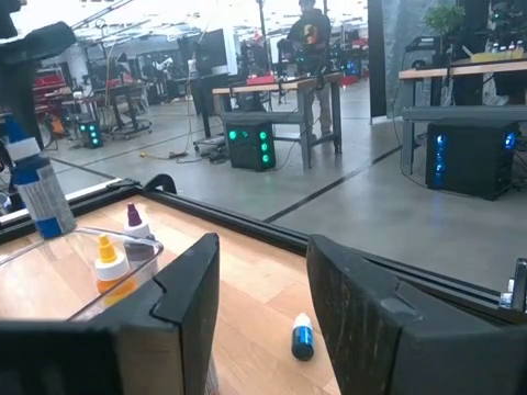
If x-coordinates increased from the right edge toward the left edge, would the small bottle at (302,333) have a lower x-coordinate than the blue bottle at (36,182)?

yes

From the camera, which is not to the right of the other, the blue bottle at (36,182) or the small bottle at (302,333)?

the blue bottle

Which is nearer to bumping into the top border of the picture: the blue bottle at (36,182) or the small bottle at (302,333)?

the blue bottle

